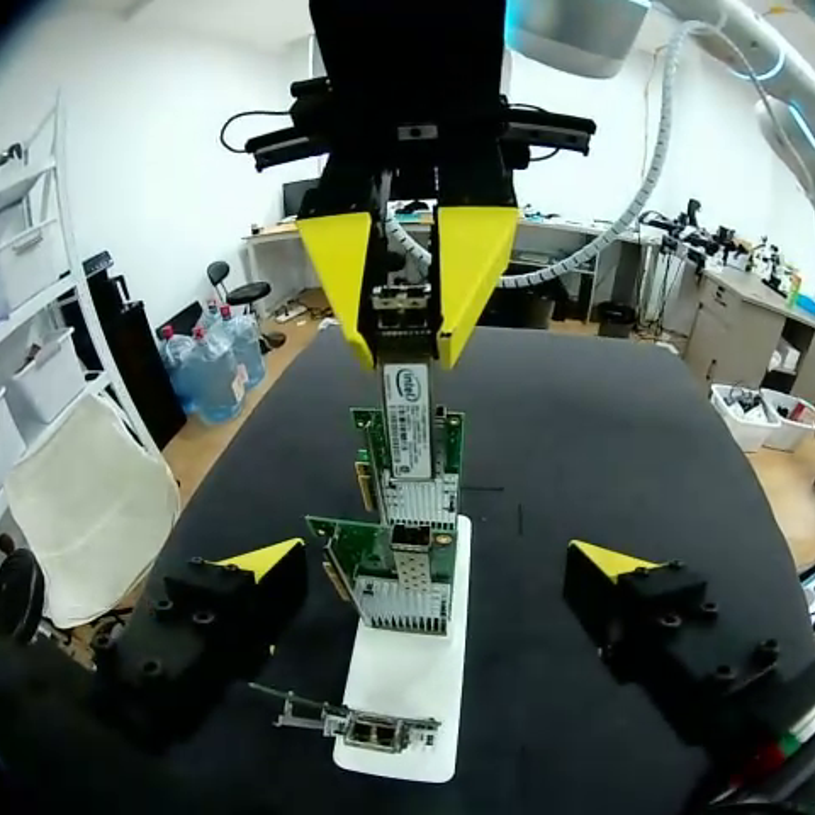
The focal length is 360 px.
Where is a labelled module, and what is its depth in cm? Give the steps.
Position in the image: (404, 404)
Opposite edges: (386, 423), (430, 421)
Size in the image = sqrt((430 - 386)**2 + (423 - 421)**2) = 44 px
True size ~ 1.4 cm
Depth = focal length * true size / size in the image = 360 * 1.4 / 44 = 11.5 cm
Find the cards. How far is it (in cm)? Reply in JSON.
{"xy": [391, 576], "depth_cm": 16.4}
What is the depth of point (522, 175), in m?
2.212
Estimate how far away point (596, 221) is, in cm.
218.4
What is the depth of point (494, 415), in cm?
43.6
